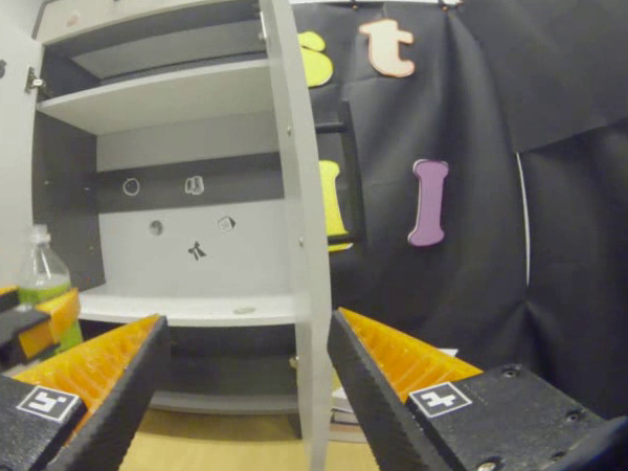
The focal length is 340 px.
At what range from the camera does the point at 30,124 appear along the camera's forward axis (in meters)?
0.411

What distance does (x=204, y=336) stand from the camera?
2.696ft

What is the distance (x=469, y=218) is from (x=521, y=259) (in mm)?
277

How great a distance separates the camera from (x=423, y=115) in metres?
0.961

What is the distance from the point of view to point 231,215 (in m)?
0.731

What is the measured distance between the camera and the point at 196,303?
1.930 ft

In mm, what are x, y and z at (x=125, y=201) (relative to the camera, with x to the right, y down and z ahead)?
(-449, -83, 705)

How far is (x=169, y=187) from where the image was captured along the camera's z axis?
714 mm

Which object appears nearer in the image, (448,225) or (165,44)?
(165,44)

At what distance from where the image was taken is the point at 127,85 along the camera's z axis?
45.1 centimetres

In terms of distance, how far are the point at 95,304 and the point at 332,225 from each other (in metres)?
0.656

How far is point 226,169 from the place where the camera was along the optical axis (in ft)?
2.357

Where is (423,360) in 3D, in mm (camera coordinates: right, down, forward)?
(42, 52, 111)

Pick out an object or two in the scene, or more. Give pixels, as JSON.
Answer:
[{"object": "bottle", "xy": [43, 275]}]

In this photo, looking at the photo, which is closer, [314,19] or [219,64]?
[219,64]

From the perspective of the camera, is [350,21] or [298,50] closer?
[298,50]

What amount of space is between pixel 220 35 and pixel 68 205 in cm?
53.5

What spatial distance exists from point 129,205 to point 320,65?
771mm
